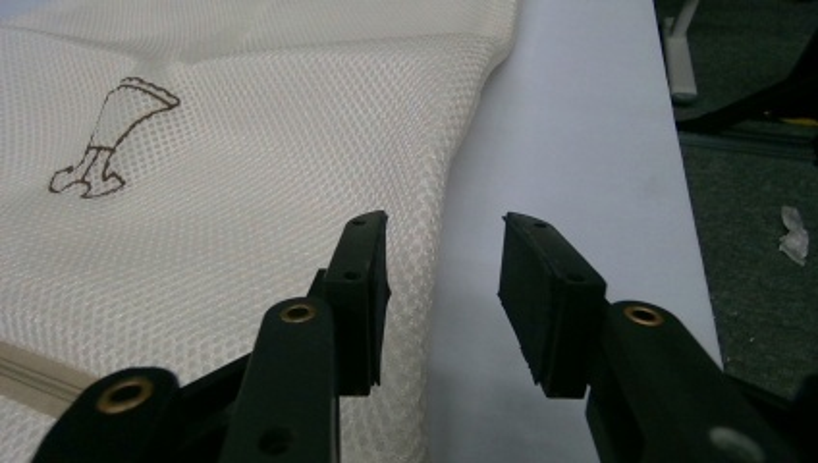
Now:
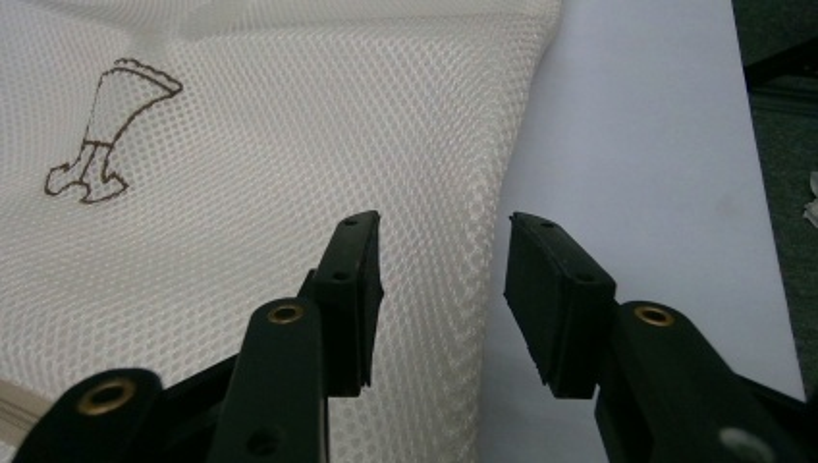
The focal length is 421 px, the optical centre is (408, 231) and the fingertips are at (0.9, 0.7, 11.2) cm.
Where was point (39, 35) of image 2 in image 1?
[55, 61]
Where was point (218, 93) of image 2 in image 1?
[212, 106]
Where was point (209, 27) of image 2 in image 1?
[206, 52]
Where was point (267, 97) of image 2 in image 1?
[254, 107]
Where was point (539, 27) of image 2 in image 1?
[487, 44]
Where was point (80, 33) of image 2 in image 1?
[91, 59]
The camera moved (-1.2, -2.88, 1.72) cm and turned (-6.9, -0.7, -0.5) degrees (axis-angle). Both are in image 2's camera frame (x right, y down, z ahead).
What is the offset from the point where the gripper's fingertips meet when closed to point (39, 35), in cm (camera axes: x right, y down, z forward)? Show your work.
Match in image 1: (55, 61)
Lens distortion: small
Corrected for the turn = (55, 61) rotated by (6.9, 0.7, 0.5) degrees = (45, -2)
Shift in y = -2 − 35 = -37 px
Pixels from centre = -2 − 231 = -233 px
Depth = (focal length × move down − pixels from centre × move ahead) / shift = (421 × (-2.88) − (-233) × 1.72) / (-37) = (-1212.48 − (-400.76)) / (-37) = -811.72 / (-37) = 21.9 cm
Right of the camera = (x − centre x) × depth / focal length = (39 − 408) × 21.9 / 421 = -19.2 cm
Down from the camera = (y − centre y) × depth / focal length = (35 − 231) × 21.9 / 421 = -10.2 cm
From the fingertips = (right, down, depth) − fingertips = (-19.2, -10.2, 21.9) − (0.9, 0.7, 11.2) = (-20.1, -10.9, 10.7) cm
Between the fingers? no
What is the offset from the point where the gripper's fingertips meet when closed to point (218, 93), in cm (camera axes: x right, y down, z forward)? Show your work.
Match in image 1: (212, 106)
Lens distortion: small
Corrected for the turn = (212, 106) rotated by (6.9, 0.7, 0.5) degrees = (211, 48)
Shift in y = 48 − 93 = -45 px
Pixels from centre = 48 − 231 = -183 px
Depth = (focal length × move down − pixels from centre × move ahead) / shift = (421 × (-2.88) − (-183) × 1.72) / (-45) = (-1212.48 − (-314.76)) / (-45) = -897.72 / (-45) = 19.9 cm
Right of the camera = (x − centre x) × depth / focal length = (218 − 408) × 19.9 / 421 = -9.0 cm
Down from the camera = (y − centre y) × depth / focal length = (93 − 231) × 19.9 / 421 = -6.5 cm
From the fingertips = (right, down, depth) − fingertips = (-9.0, -6.5, 19.9) − (0.9, 0.7, 11.2) = (-9.9, -7.2, 8.7) cm
Between the fingers? no
